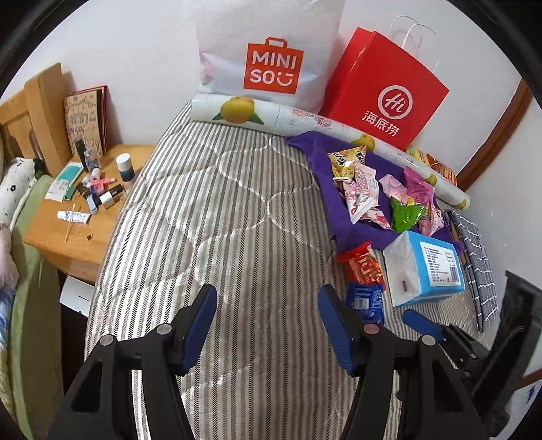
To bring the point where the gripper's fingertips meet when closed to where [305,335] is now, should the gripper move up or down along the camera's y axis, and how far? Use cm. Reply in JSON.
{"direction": "down", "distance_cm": 6.4}

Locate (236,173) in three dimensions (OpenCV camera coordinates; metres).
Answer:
(-0.042, -0.084, 0.275)

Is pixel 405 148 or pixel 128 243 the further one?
pixel 405 148

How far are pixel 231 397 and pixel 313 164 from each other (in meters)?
0.296

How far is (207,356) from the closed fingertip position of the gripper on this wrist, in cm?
8.9

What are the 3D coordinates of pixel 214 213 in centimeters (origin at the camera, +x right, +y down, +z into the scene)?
(-6.0, -2.4, 23.2)

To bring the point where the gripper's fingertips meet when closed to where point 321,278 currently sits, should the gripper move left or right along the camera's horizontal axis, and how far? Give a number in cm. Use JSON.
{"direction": "right", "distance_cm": 6.2}

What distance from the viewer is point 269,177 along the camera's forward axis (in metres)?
0.288

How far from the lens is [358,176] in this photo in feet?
0.990

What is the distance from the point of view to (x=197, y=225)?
21.9 centimetres

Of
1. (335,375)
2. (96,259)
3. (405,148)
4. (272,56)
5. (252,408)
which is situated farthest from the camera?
(405,148)

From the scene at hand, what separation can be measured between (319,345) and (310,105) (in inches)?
15.09

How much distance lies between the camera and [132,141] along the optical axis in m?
0.483

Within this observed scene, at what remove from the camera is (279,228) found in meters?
0.247

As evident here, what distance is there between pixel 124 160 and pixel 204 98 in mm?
231

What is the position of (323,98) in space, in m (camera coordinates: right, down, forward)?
(0.114, -0.278, 0.346)

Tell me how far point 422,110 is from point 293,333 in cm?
49.8

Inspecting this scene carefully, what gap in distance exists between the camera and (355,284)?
0.207 m

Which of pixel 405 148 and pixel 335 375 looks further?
pixel 405 148

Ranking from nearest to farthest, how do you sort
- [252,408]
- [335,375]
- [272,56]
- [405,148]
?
[252,408] < [335,375] < [272,56] < [405,148]

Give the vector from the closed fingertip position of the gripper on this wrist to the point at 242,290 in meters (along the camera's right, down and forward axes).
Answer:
(-0.024, 0.019, 0.065)

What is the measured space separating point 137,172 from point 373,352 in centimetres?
55.7

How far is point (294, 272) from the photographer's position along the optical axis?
22.1 cm

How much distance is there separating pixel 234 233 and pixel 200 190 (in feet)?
0.238

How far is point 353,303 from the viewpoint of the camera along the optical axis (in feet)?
0.652

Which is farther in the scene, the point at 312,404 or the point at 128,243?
the point at 128,243

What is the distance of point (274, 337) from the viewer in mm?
177
